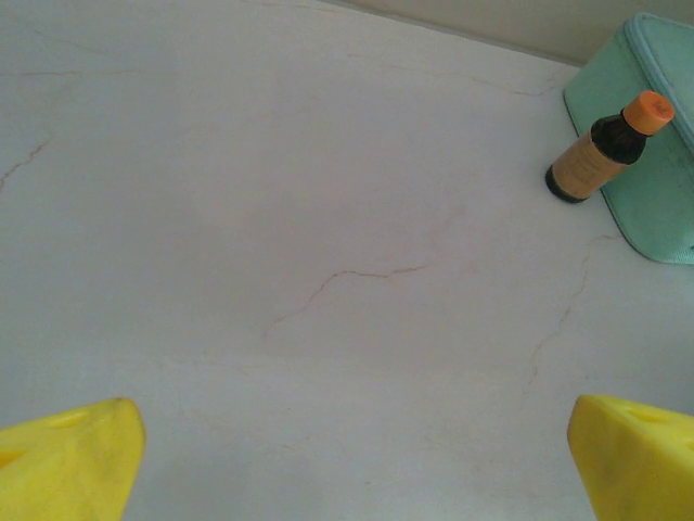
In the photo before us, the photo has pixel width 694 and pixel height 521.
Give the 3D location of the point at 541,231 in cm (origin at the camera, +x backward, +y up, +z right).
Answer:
(-35.9, 2.4, 16.4)

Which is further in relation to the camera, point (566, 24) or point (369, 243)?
point (566, 24)

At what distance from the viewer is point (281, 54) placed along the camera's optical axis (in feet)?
1.211

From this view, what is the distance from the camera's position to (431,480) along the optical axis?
250 mm

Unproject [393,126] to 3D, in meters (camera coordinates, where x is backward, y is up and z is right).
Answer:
(-0.367, 0.115, 0.039)

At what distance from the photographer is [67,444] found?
0.236 feet

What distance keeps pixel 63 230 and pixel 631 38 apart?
0.476 m

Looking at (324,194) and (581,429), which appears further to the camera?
(324,194)

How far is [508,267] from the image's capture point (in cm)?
33.3

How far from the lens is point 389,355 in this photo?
0.277m

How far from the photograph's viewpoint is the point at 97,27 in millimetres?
330

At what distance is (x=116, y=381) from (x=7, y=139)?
0.580 ft

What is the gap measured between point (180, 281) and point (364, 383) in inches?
5.13

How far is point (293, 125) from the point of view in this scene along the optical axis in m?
0.339

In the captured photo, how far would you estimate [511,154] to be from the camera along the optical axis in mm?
392

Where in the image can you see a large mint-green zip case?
(651, 142)

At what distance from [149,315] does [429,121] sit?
0.280 meters

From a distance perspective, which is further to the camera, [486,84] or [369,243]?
[486,84]

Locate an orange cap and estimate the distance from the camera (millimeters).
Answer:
(648, 113), 303 millimeters
